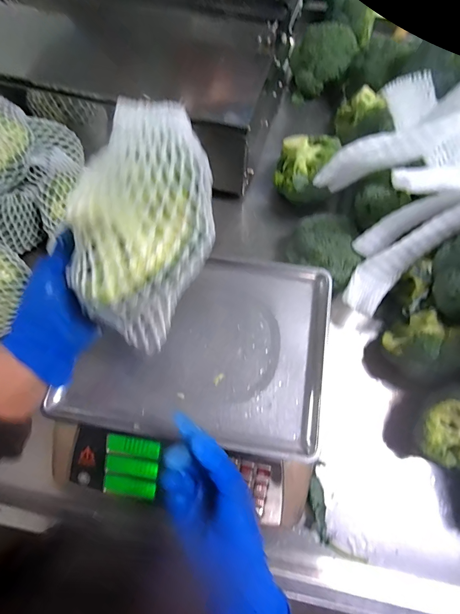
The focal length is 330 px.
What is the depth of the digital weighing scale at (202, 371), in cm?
45.3
